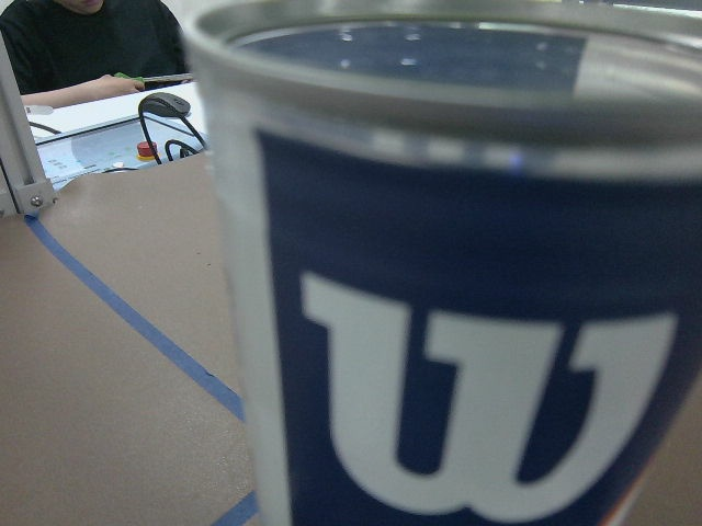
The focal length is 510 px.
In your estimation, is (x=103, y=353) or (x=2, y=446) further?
(x=103, y=353)

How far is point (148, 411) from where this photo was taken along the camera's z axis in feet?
0.919

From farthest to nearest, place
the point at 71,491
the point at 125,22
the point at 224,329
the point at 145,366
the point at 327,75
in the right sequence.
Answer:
the point at 125,22 > the point at 224,329 > the point at 145,366 > the point at 71,491 > the point at 327,75

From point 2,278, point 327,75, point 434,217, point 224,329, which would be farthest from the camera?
point 2,278

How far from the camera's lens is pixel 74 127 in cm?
94.7

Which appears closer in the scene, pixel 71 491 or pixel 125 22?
pixel 71 491

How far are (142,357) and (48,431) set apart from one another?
64 millimetres

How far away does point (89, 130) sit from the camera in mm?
887

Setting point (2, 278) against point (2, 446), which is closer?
point (2, 446)

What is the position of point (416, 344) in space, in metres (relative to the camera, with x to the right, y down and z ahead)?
(0.019, 0.024, 0.151)

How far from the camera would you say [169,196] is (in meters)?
0.503

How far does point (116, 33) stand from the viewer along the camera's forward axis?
4.494 ft

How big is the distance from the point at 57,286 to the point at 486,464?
339mm

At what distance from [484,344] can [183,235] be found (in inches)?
13.60

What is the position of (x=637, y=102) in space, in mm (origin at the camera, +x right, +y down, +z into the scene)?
(103, -59, 183)

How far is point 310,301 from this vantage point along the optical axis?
16.0 cm

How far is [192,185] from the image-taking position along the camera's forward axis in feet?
1.728

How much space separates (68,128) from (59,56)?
1.713ft

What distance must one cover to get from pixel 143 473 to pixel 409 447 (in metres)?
0.158

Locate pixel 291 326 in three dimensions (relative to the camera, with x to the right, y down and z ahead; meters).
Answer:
(-0.020, 0.020, 0.167)

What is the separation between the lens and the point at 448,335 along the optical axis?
15.1cm

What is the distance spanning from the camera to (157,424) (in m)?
0.273

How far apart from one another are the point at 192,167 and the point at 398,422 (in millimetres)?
483
